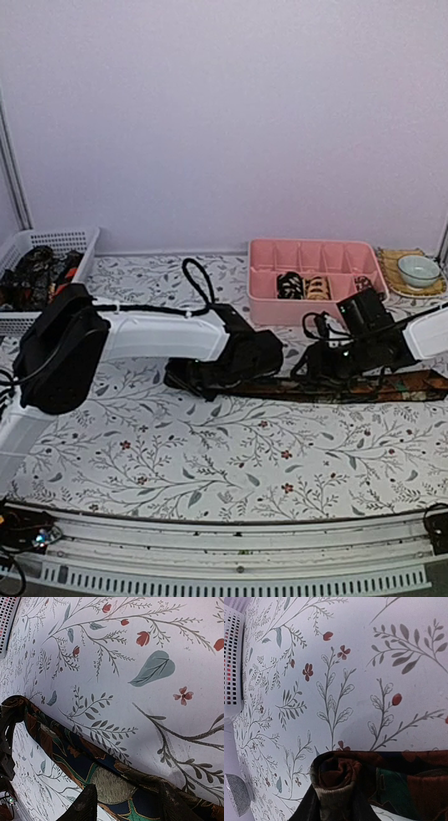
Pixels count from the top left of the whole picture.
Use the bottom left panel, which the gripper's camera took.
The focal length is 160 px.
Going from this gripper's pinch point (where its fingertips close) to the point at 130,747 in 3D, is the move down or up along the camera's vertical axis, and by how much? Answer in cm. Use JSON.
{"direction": "up", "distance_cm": 2.4}

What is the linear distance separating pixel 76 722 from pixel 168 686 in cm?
9.5

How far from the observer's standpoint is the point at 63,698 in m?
0.167

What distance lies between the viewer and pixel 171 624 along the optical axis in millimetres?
88

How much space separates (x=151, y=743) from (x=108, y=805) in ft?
0.210

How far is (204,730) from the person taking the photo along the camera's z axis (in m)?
0.078

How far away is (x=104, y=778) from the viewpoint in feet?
0.385

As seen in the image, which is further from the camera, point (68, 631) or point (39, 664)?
point (39, 664)

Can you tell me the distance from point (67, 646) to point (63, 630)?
27 mm

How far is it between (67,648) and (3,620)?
0.402 meters

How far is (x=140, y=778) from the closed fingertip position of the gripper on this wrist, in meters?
0.012

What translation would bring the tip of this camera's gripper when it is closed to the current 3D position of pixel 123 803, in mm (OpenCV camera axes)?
(-2, 18, 10)

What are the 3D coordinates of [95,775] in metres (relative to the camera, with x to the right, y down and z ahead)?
(-0.014, 0.054, 0.123)

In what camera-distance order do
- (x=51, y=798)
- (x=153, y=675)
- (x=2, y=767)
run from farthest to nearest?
(x=51, y=798), (x=2, y=767), (x=153, y=675)

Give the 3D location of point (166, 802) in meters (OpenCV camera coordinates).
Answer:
(0.028, 0.050, 0.072)

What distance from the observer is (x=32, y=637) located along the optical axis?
0.807ft

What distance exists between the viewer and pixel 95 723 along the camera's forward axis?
134mm

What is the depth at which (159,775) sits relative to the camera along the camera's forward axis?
96 millimetres

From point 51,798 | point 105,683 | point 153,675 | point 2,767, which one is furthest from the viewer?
point 51,798

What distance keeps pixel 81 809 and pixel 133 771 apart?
0.169ft

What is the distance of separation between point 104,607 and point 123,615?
0.029 metres

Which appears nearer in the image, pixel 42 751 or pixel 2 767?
pixel 2 767

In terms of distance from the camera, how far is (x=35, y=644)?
0.234 m

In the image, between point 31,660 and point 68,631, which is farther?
point 31,660

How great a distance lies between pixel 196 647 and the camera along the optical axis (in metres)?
0.079

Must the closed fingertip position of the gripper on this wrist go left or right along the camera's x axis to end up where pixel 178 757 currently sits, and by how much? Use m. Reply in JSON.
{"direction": "right", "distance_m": 0.031}

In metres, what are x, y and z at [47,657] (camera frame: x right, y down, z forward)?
(-0.088, -0.069, 0.197)
